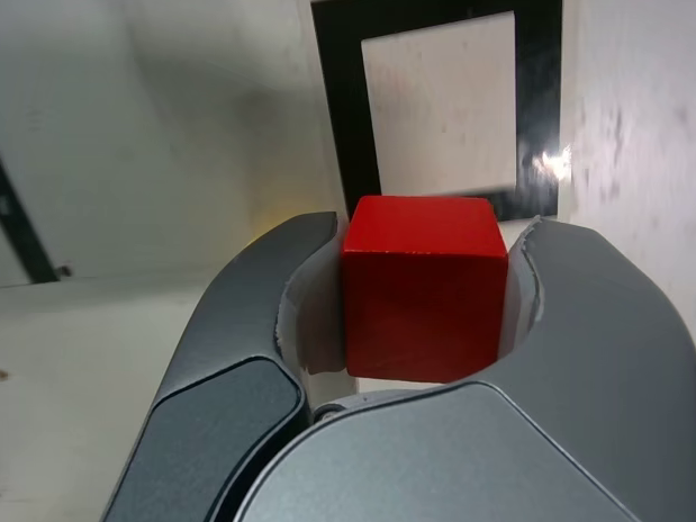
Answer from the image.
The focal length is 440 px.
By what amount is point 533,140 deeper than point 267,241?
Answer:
~8.6 cm
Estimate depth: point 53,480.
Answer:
~32.6 cm
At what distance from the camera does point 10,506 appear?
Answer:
~34.6 cm
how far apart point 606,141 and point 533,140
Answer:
~3.0 cm
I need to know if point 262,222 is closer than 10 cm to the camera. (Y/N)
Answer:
N
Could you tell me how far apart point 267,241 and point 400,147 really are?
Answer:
~11.3 cm
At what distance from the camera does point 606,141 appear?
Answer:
~18.7 cm
